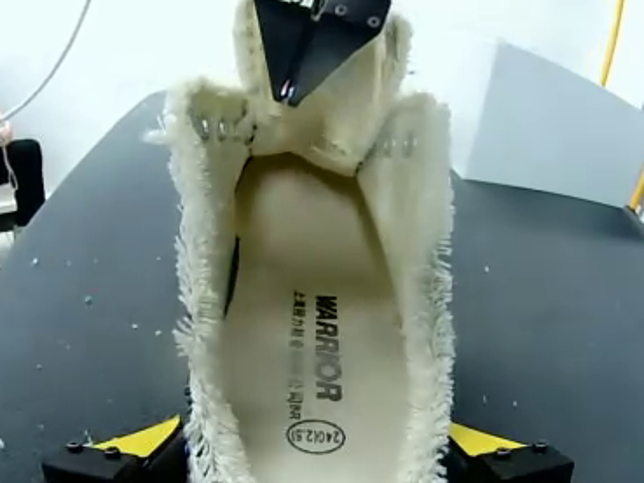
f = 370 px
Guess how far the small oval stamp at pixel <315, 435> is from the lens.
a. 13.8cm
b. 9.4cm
b

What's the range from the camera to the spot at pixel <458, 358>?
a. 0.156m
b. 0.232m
a

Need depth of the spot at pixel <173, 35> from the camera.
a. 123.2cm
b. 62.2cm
a

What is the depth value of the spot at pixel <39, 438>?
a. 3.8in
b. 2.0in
a

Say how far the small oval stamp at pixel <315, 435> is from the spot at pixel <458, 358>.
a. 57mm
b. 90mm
b

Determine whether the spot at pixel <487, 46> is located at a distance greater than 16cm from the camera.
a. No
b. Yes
b

